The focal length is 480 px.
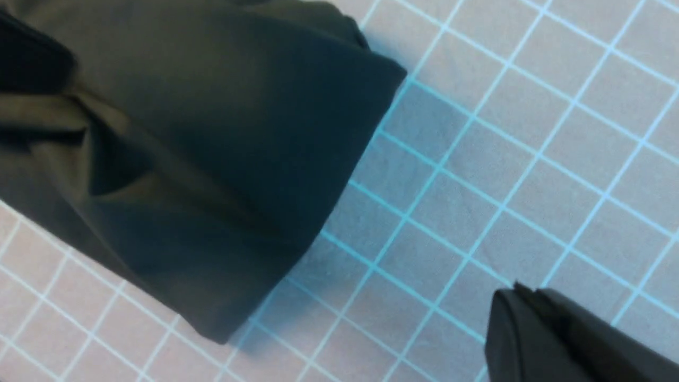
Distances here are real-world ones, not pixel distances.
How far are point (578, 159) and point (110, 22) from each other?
1.079 feet

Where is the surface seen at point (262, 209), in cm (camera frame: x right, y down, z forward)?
(-5.8, 0.7, 32.3)

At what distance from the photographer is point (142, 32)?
0.331m

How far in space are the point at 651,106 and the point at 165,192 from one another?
12.39 inches

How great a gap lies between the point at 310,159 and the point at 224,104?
0.065 meters

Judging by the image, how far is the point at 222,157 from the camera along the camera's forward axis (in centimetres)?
31.8

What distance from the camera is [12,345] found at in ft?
1.196

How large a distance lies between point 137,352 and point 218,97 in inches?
7.59

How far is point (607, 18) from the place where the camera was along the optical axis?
0.995ft

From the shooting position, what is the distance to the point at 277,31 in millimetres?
312

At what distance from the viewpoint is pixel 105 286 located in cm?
35.4

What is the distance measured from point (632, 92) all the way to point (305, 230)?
22.5 cm

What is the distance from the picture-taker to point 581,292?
0.305 metres

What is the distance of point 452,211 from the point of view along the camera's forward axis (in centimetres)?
31.7

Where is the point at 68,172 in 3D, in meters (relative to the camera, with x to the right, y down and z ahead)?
(-0.191, -0.018, 0.329)

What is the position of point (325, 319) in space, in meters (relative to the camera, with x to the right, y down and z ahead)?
(-0.016, 0.082, 0.329)

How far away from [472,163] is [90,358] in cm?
30.7

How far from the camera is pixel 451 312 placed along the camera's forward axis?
317 millimetres
